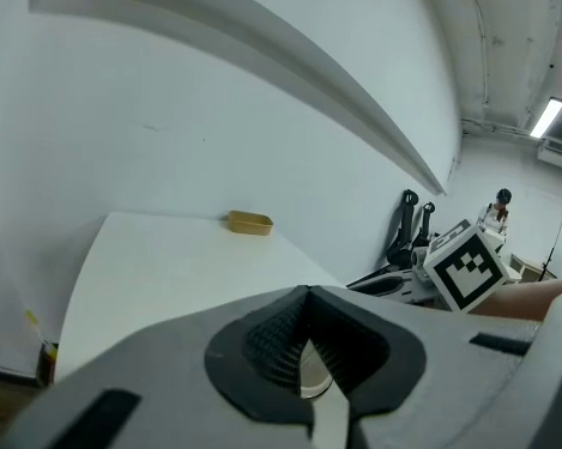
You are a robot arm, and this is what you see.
**depth from camera for point (248,141)
Spell it out.**
Sixty-six centimetres

**depth from camera for point (194,208)
Spell it out.**
Sixty-six centimetres

**depth from camera for point (171,73)
Spell it out.**
Forty-two centimetres

**depth from camera for point (206,225)
Spell it out.**
Sixty-four centimetres

**depth from camera for point (338,208)
Spell it out.**
One hundred fourteen centimetres

**depth from camera for point (276,176)
Spell it out.**
Seventy-nine centimetres

